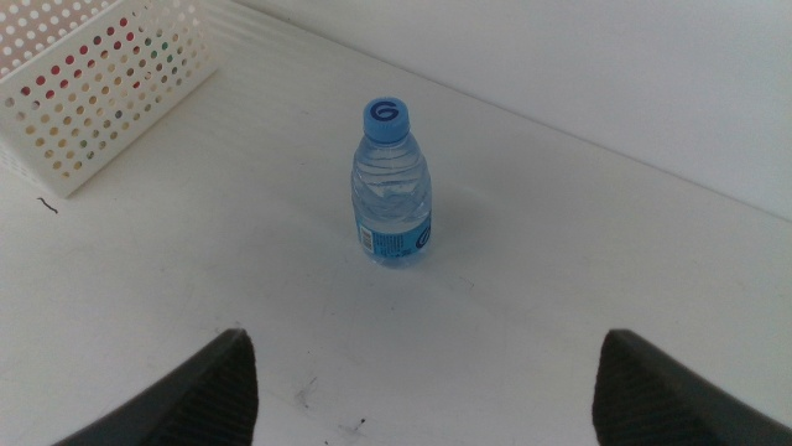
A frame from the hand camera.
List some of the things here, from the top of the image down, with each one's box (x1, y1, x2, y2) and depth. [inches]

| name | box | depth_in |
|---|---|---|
| white perforated plastic basket | [0, 0, 217, 197] | 19.6 |
| blue plastic water bottle | [351, 98, 432, 266] | 16.4 |

